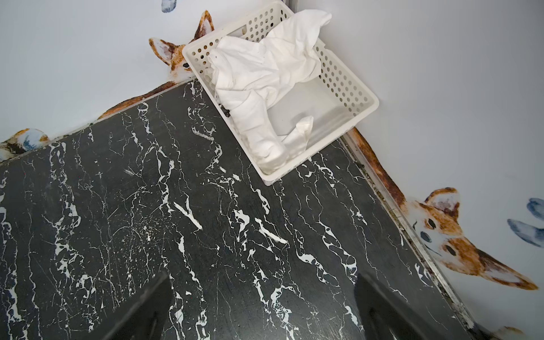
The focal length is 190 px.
What's the distance between the gripper's fingertips and the white perforated basket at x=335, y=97? Give it in cm. Tell me briefly.
40.8 cm.
